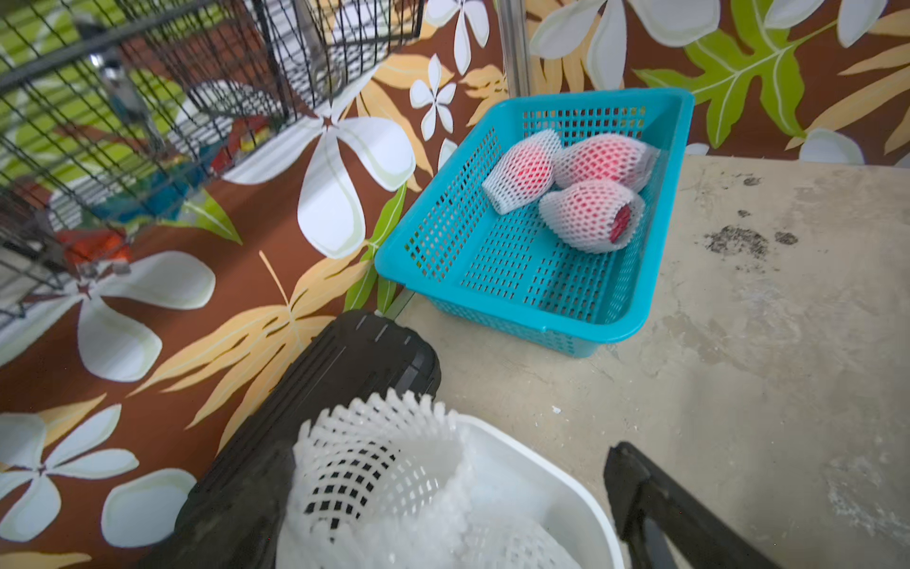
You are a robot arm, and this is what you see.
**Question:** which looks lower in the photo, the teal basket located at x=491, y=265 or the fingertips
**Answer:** the fingertips

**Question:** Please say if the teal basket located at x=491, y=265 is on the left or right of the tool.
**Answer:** right

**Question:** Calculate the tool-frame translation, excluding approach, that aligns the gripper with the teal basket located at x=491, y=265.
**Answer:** right by 53 mm / down by 91 mm

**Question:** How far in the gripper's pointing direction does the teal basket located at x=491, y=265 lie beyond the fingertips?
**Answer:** roughly 334 mm

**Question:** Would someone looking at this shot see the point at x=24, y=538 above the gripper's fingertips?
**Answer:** no

